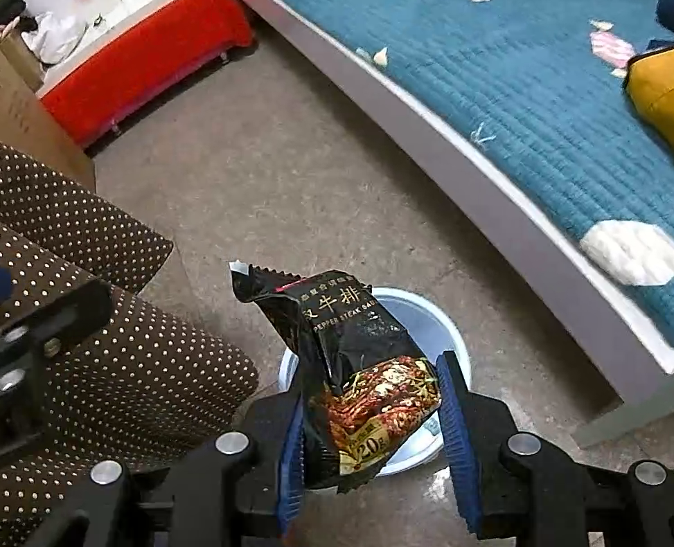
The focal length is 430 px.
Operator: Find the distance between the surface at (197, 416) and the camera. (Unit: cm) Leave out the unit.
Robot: 42.8
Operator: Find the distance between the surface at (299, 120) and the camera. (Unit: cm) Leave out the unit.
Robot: 117.2
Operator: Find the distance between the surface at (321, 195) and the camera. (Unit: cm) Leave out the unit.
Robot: 101.5
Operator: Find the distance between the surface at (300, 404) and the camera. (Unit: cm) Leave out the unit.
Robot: 9.6
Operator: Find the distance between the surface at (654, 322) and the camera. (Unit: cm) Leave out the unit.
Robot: 30.5
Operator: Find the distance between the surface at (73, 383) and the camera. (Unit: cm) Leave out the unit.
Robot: 29.7
